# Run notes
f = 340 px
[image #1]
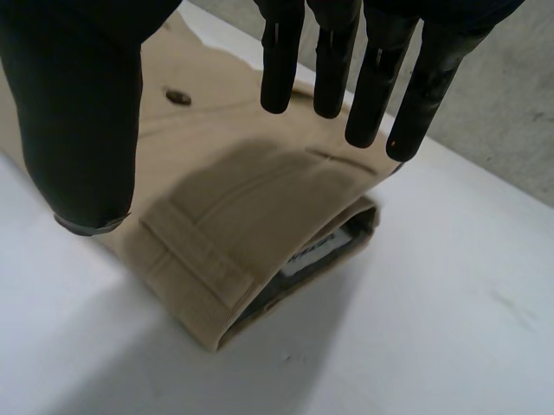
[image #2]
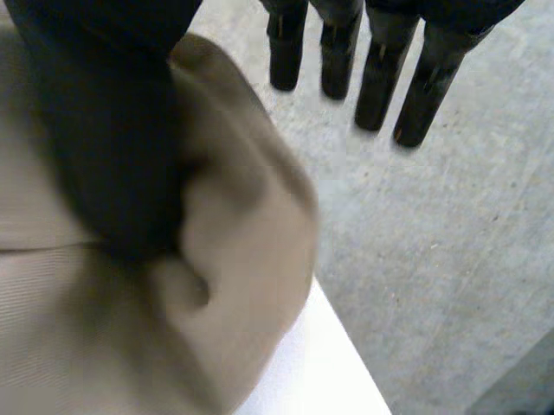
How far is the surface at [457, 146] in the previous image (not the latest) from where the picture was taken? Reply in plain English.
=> The distance between the lens and the surface at [457, 146] in the previous image (not the latest) is 23.0 in.
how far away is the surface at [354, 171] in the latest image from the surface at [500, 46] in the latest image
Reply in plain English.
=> The surface at [500, 46] in the latest image and the surface at [354, 171] in the latest image sit about 11.6 in from each other.
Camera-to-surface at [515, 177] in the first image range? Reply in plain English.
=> The depth of the surface at [515, 177] in the first image is 22.0 in.
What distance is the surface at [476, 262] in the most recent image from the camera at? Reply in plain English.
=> The z-distance from the camera to the surface at [476, 262] in the most recent image is 27.3 in.
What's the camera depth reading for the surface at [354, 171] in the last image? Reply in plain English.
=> The surface at [354, 171] in the last image has a depth from the camera of 22.1 in.
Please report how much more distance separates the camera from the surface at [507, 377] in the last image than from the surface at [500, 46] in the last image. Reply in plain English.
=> The depth of the surface at [507, 377] in the last image minus the depth of the surface at [500, 46] in the last image comes out to 13.6 in.
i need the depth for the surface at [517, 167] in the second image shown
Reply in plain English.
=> The camera is separated from the surface at [517, 167] in the second image shown by 24.5 in.
